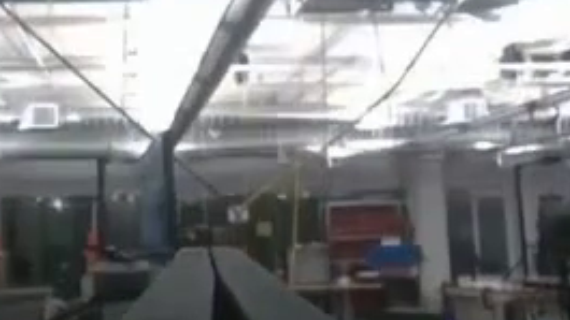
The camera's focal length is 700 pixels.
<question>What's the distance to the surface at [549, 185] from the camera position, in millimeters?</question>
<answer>Roughly 5041 millimeters from the viewpoint.</answer>
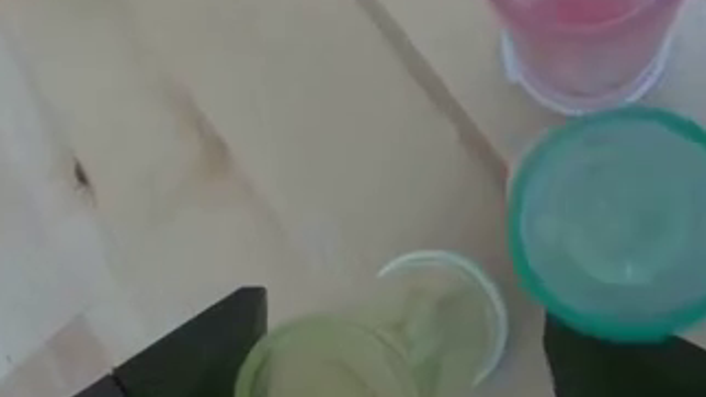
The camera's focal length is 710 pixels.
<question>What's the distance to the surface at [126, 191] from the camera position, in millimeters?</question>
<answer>Roughly 157 millimeters from the viewpoint.</answer>
